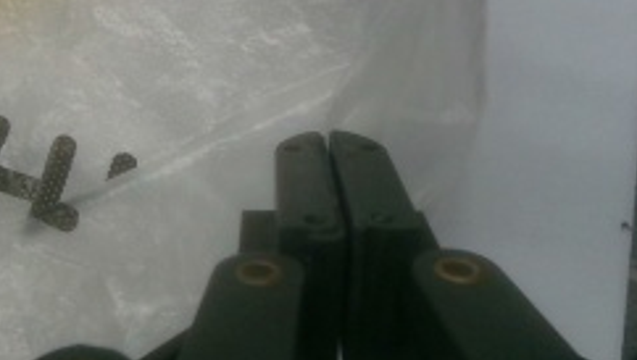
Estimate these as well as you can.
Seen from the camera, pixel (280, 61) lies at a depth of 0.147 m.
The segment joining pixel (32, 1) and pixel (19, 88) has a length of 0.026 m.
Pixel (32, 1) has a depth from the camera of 0.151 m.
